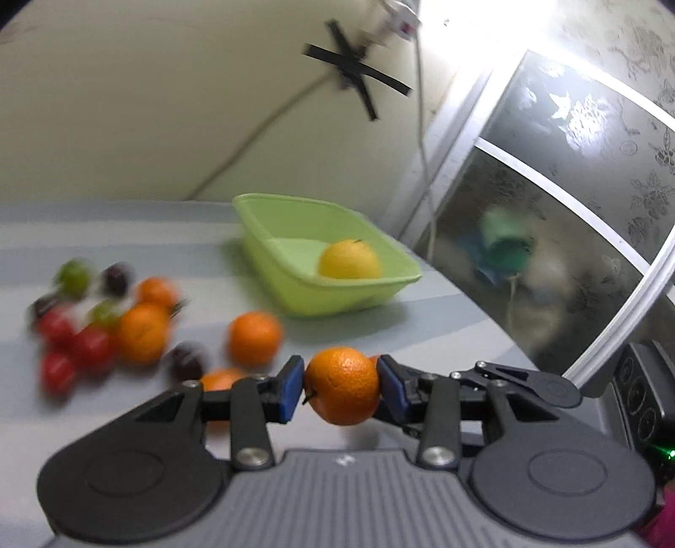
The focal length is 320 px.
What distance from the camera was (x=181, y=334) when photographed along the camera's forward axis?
0.212 metres

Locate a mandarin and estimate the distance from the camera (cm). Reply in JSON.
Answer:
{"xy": [342, 384], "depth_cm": 12.2}

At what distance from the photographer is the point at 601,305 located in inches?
16.88

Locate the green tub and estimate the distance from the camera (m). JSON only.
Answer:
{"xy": [358, 291], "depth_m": 0.285}

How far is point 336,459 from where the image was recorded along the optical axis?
57mm

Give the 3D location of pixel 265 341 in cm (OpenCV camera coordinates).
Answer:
(-5.4, 3.5, 20.8)

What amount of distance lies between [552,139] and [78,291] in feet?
2.301

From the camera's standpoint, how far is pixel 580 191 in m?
0.420

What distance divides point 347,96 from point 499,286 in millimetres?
446

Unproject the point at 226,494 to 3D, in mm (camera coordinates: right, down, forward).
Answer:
(-22, 38, 47)

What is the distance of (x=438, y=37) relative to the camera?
406 millimetres

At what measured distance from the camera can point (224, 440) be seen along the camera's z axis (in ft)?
0.536

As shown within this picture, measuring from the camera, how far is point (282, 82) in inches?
13.54

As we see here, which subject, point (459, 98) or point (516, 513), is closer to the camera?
point (516, 513)

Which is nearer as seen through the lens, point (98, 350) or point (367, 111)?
point (98, 350)

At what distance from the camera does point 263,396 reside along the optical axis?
0.098 metres

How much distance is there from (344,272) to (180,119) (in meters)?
0.272

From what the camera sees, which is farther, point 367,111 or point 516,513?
point 367,111

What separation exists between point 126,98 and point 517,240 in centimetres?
65.2
